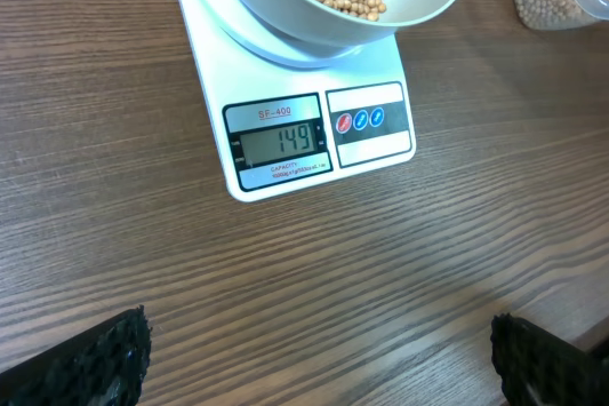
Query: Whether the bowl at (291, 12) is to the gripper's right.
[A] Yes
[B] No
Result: [B]
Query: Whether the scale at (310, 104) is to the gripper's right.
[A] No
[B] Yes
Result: [A]
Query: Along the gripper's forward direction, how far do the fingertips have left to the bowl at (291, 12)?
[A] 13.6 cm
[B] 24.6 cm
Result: [A]
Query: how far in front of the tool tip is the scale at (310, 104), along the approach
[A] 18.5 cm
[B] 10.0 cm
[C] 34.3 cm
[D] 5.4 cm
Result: [A]
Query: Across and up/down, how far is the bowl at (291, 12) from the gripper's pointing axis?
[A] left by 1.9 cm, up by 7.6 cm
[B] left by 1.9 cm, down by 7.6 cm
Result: [A]
